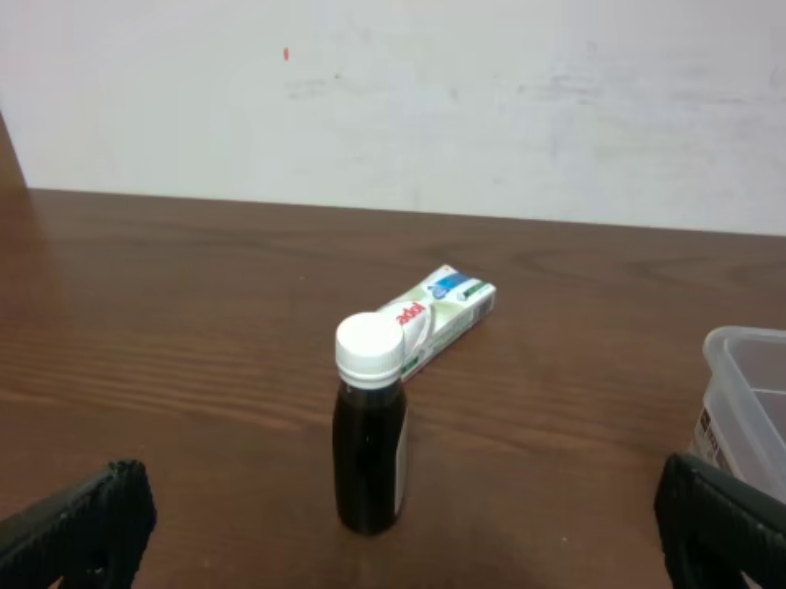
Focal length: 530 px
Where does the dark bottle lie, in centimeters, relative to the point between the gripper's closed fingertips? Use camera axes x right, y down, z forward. (-0.7, 1.1, 13.8)
